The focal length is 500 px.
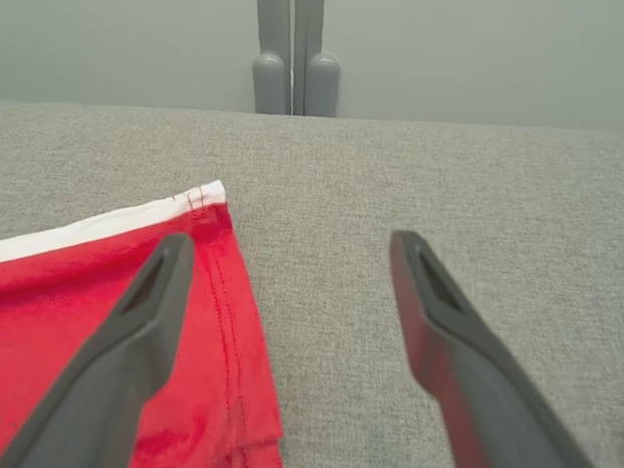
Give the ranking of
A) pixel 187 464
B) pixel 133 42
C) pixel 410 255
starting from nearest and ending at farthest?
1. pixel 410 255
2. pixel 187 464
3. pixel 133 42

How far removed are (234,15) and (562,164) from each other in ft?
1.272

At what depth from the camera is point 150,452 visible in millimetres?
181

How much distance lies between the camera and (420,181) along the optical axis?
30.1 cm

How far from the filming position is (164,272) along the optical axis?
9.5cm

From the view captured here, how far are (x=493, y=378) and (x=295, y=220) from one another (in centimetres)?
20.0

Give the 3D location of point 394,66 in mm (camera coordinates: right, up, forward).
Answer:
(99, 201, 597)

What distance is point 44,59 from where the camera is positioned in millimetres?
588

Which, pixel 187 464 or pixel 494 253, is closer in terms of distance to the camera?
pixel 187 464

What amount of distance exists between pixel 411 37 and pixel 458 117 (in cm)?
13.6

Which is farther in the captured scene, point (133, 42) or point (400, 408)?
point (133, 42)

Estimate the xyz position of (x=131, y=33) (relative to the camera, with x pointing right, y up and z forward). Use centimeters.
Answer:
(-21.3, 23.7, 56.0)

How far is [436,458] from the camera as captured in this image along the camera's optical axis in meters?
0.199

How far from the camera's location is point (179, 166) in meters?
0.297

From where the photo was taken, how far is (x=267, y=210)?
0.275 metres

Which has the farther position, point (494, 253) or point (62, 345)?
point (494, 253)

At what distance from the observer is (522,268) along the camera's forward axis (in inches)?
10.20

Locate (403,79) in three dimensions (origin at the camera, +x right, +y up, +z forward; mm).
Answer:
(112, 189, 611)

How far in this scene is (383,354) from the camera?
223 mm

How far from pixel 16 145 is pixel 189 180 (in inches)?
4.88

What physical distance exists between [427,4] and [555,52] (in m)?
0.163

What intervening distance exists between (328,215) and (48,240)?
0.467 ft

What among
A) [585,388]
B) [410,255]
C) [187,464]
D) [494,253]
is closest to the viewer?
[410,255]
